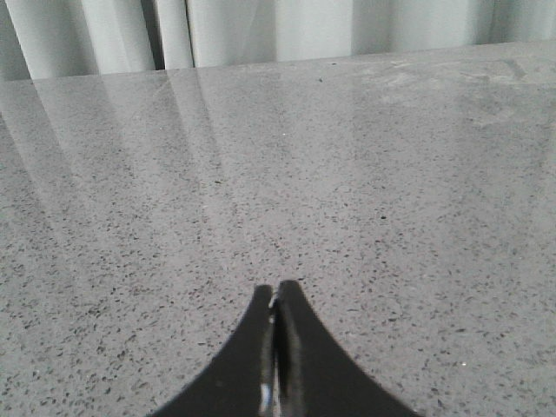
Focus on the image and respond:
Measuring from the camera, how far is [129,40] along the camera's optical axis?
2.030 ft

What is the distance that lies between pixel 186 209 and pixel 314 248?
3.86 inches

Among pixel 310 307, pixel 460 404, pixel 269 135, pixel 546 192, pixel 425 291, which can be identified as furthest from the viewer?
pixel 269 135

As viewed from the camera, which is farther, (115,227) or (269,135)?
(269,135)

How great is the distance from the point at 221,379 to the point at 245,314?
2.5cm

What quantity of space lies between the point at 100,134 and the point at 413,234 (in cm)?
32.7

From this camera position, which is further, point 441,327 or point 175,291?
point 175,291

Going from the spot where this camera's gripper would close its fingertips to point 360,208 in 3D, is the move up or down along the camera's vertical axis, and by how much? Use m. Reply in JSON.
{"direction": "up", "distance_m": 0.025}

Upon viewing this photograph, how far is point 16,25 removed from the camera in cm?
62.2

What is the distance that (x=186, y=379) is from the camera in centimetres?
17.6

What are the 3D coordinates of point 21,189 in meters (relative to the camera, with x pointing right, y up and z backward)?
(-0.199, 0.007, -0.339)

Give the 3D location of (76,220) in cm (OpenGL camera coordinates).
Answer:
(-13.5, -1.5, -29.2)

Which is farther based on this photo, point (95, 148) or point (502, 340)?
point (95, 148)

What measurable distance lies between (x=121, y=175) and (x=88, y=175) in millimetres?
29

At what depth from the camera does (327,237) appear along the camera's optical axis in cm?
24.9

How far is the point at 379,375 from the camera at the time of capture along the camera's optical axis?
0.169 m

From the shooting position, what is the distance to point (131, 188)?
0.324 m

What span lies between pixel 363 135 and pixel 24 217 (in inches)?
10.57

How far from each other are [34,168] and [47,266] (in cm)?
16.0

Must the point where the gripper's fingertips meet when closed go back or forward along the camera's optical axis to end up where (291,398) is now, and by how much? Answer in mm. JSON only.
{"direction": "back", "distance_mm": 42}

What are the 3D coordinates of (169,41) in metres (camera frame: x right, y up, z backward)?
(-0.151, 0.225, -0.617)

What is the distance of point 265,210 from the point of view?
280 millimetres

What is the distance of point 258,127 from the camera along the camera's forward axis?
16.15 inches

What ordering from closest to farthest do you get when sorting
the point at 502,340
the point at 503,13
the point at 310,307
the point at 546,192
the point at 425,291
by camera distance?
1. the point at 310,307
2. the point at 502,340
3. the point at 425,291
4. the point at 546,192
5. the point at 503,13

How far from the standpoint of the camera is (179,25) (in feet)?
1.989

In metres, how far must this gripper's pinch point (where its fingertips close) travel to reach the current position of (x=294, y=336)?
0.032

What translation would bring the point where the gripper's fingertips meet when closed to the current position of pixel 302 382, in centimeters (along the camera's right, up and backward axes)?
(0.1, 0.2, 4.7)
